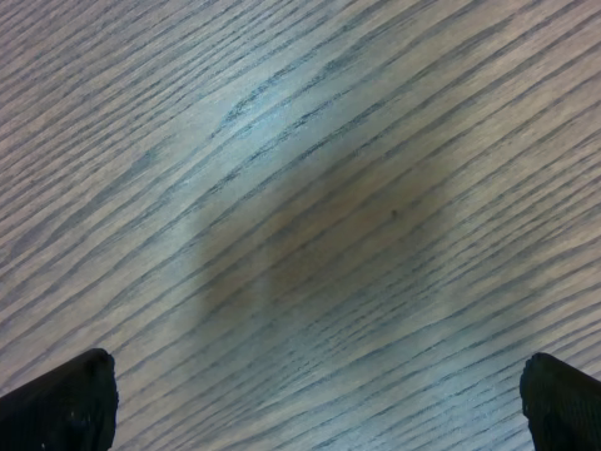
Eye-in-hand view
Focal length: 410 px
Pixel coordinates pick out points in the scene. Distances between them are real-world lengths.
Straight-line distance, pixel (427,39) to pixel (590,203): 0.10 metres.
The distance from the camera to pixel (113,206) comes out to 0.17 metres.
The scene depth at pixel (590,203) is 0.16 metres.
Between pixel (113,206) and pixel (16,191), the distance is 0.04 metres.
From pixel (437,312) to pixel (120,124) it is 0.15 metres.
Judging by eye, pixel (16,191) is 0.17 metres from the camera.
